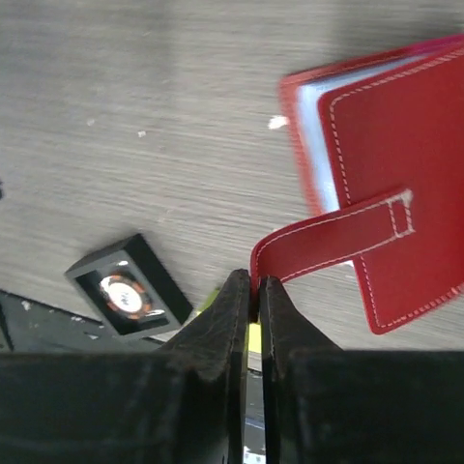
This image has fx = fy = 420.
Operator: Looking at the image, is the wallet near (380, 108) situated on the gripper's left or right?
Robot: right
Operator: Tell me whether the jaws would still fall short of the wallet near (380, 108) once pushed 100 millimeters along their axis.
Robot: no
